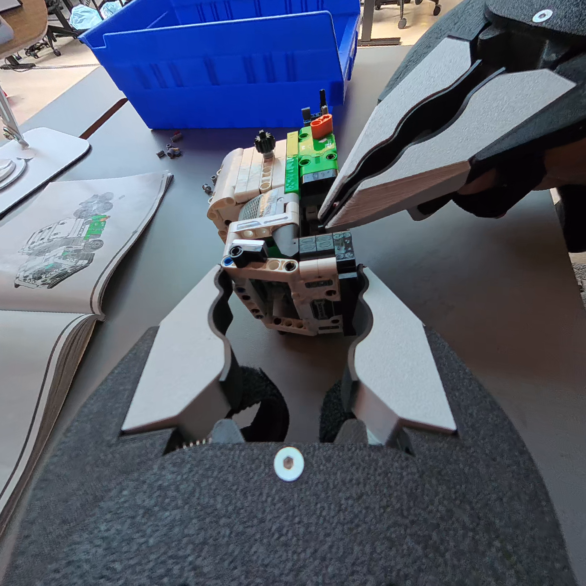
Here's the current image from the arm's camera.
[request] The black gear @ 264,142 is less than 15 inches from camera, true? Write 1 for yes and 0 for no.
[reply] 1
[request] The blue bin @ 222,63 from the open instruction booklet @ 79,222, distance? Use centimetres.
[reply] about 23.3 centimetres
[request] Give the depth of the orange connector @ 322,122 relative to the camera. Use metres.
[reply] about 0.156 metres
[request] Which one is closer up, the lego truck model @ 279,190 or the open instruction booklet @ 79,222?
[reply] the lego truck model
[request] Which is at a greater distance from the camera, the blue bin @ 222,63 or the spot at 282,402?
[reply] the blue bin @ 222,63
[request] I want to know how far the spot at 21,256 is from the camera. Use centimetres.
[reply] about 23.9 centimetres
